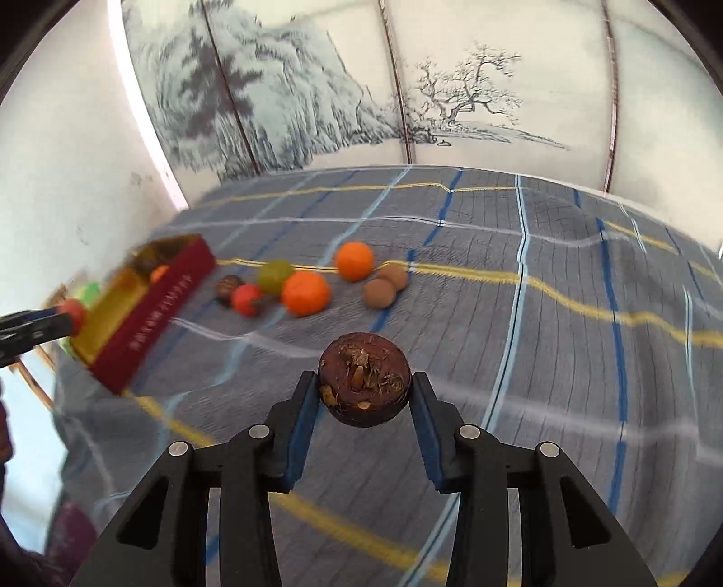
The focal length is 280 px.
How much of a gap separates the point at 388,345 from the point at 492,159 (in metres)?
0.60

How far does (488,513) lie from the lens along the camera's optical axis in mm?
44

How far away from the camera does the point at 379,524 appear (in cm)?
11.7

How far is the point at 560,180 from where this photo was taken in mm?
459

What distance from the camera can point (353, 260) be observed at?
0.25m

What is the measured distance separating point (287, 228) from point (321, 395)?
0.32 meters

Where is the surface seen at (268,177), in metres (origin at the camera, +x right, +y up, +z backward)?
(-0.244, 0.335, -0.638)

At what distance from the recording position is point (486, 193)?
1.165 feet

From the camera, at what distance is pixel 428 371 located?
18.2 centimetres

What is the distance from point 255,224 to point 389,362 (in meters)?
0.40

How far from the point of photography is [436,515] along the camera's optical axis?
11.6 cm

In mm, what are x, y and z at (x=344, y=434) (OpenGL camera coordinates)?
(-11, -80, -160)

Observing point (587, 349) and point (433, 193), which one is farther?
point (433, 193)

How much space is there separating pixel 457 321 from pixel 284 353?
0.450 feet

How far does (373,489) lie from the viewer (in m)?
0.13

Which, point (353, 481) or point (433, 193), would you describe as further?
point (433, 193)
